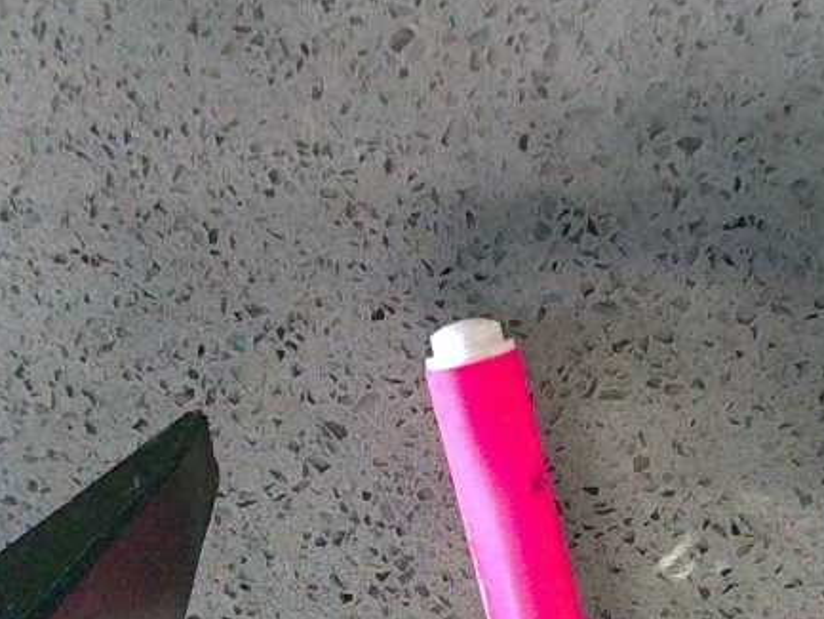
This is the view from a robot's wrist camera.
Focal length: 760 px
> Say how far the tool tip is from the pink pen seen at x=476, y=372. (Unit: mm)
18
